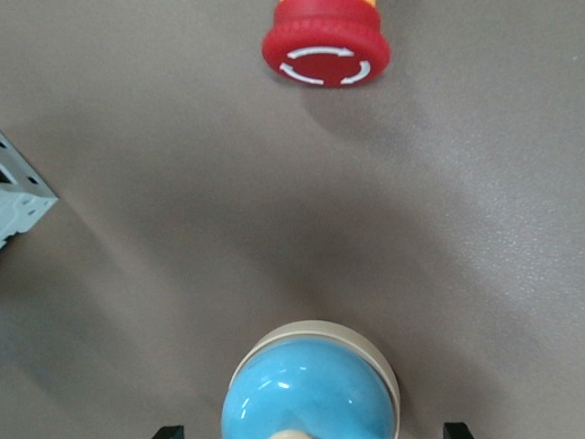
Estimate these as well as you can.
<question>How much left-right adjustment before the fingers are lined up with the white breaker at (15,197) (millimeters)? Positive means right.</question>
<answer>-102</answer>
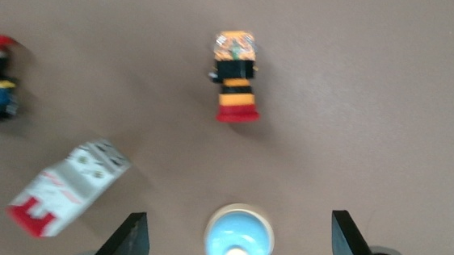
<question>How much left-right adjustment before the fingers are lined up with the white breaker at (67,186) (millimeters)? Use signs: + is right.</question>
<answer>-136</answer>
